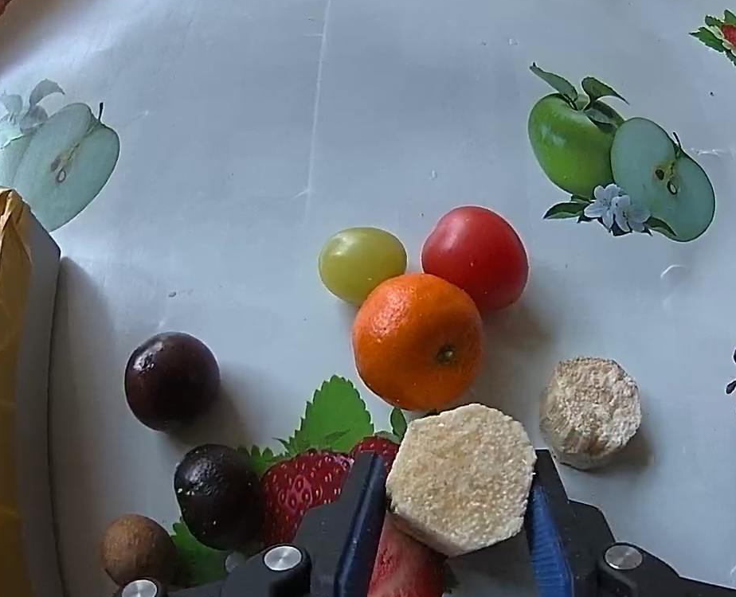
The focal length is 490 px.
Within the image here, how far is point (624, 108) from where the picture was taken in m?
0.19

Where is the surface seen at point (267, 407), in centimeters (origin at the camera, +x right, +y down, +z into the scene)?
(-3.0, 3.1, 13.9)

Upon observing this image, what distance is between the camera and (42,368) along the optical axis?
5.28 inches

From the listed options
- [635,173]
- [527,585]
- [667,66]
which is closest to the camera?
[527,585]

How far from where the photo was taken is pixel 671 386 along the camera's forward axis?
140 millimetres

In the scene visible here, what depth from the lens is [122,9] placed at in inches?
7.65

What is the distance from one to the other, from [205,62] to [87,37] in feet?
0.26

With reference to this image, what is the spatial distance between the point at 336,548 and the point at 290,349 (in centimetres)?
7.5

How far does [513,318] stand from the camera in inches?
5.98

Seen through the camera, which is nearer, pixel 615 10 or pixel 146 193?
pixel 146 193

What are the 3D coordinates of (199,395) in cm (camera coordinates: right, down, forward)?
(-4.7, 2.5, 12.7)

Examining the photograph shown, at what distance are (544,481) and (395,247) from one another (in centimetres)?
7.8

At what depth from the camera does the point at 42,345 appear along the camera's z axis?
0.14 meters

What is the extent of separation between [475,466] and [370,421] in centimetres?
4.3

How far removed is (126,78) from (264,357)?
0.14 metres

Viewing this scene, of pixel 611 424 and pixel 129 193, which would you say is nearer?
pixel 611 424

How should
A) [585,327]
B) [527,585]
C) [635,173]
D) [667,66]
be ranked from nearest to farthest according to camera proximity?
[527,585] < [585,327] < [635,173] < [667,66]

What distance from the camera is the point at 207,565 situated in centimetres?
11.8

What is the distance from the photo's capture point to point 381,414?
0.455 ft

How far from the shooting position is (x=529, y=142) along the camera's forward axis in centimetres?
17.7

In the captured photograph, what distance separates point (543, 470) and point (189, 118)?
0.574 ft

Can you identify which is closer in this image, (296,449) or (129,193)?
(296,449)

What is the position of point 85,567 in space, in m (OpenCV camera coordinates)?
(-0.090, 0.077, 0.114)
